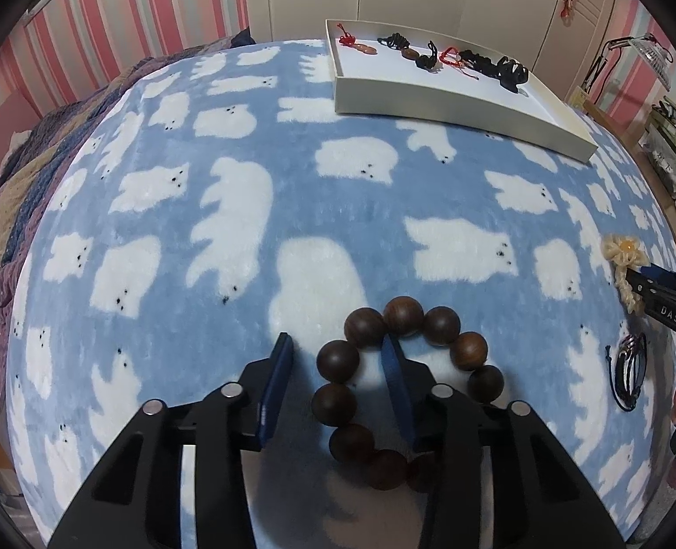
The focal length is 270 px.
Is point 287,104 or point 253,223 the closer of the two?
point 253,223

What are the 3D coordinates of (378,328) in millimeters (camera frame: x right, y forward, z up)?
(18, 119, -24)

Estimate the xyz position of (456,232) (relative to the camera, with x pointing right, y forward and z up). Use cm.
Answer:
(7.3, 15.4, 2.6)

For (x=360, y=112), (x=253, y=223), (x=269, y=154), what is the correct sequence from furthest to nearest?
(x=360, y=112) > (x=269, y=154) > (x=253, y=223)

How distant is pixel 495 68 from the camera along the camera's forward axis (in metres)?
0.266

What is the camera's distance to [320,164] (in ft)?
0.555

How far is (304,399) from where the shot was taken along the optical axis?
0.367 ft

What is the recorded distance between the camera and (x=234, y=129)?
18.1cm

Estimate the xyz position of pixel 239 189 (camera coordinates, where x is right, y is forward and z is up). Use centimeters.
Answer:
(-6.2, 15.7, 5.4)

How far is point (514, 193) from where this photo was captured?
174 mm

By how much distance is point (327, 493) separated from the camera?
93 millimetres

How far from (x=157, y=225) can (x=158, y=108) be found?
0.577 feet

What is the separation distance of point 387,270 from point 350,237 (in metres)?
0.027

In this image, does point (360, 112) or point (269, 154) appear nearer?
point (269, 154)

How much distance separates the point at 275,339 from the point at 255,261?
43 mm

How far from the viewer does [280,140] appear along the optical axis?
177 millimetres

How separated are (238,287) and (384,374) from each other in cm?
8.3

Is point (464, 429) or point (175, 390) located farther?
point (175, 390)

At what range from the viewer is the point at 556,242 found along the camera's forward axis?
0.519ft

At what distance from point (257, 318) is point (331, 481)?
0.086 m

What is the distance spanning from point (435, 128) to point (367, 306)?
6.67 inches

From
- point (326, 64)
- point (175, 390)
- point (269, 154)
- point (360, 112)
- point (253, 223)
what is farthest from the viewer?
point (326, 64)

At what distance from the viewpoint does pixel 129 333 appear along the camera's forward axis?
0.378 feet
